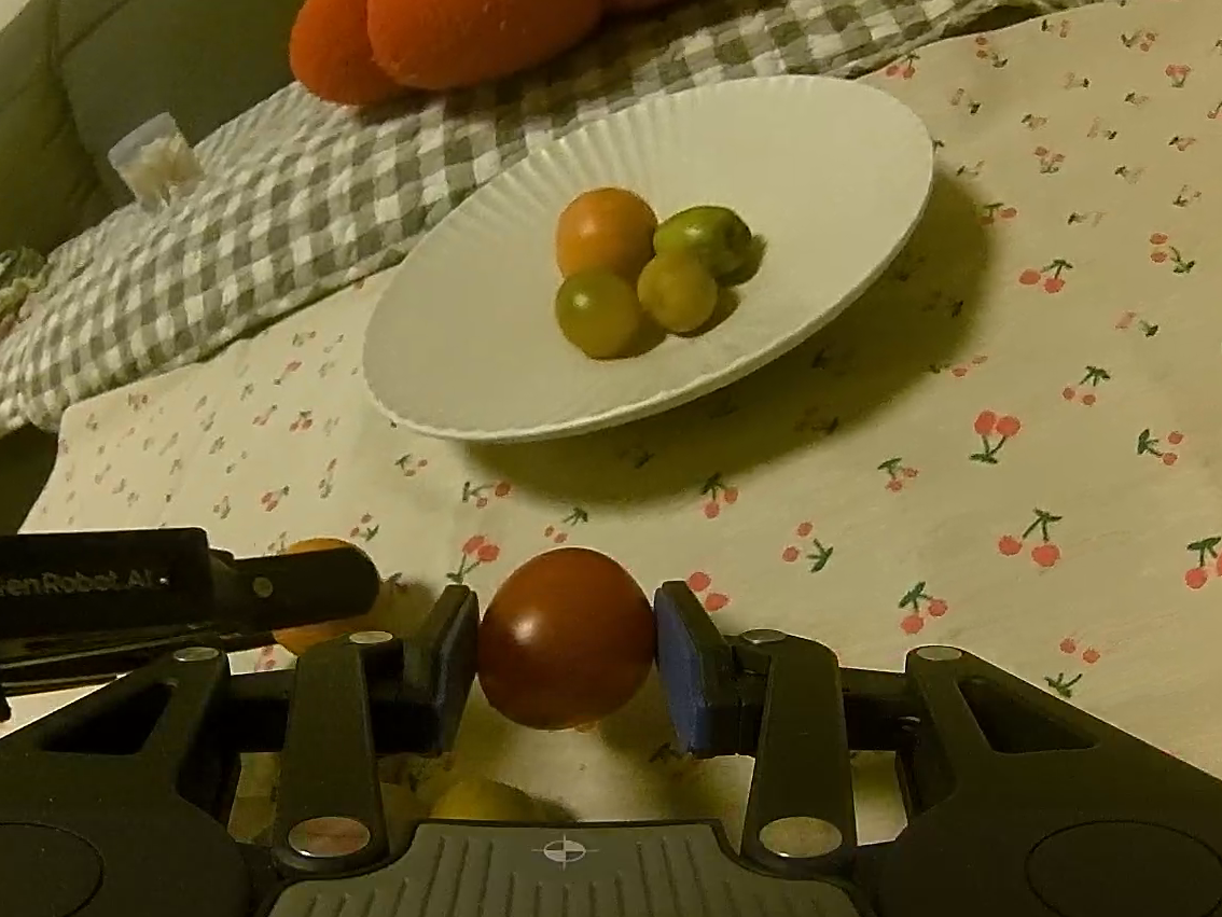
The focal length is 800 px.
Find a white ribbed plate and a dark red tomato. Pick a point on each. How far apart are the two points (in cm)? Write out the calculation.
White ribbed plate: at (820, 162), depth ≈ 27.2 cm
Dark red tomato: at (568, 629), depth ≈ 12.6 cm
Difference across the image ≈ 15.5 cm
Depth difference = 27.2 − 12.6 = 14.6 cm
Distance = √(difference across the image² + depth difference²) = √(15.5² + 14.6²) = 21.3 cm
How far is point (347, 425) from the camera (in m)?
0.321
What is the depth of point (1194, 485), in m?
0.141
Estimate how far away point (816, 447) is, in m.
0.206
